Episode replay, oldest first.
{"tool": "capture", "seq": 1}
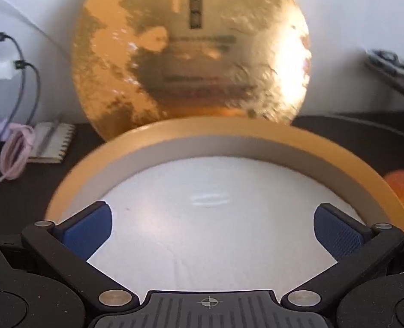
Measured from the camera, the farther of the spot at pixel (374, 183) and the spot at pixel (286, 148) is the spot at pixel (286, 148).
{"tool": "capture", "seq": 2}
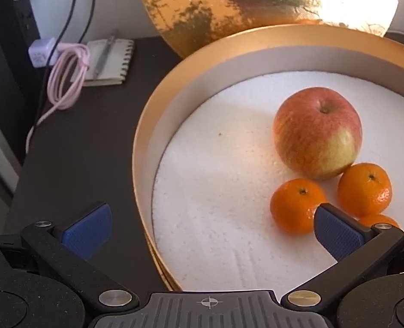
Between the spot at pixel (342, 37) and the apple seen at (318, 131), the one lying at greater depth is the spot at pixel (342, 37).
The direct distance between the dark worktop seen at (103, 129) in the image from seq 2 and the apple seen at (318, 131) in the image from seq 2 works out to 230 millimetres.
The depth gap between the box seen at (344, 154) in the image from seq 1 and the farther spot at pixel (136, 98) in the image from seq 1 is 64 millimetres.
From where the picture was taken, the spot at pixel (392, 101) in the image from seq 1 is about 640 millimetres away.
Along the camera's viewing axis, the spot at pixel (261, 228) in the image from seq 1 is 352 millimetres out.
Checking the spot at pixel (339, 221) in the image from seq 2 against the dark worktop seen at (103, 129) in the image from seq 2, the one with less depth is the spot at pixel (339, 221) in the image from seq 2.
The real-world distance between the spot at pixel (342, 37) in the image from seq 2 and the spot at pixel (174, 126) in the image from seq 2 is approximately 223 millimetres.
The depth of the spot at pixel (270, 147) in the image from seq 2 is 297 millimetres.
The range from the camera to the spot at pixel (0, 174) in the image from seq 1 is 419 millimetres.
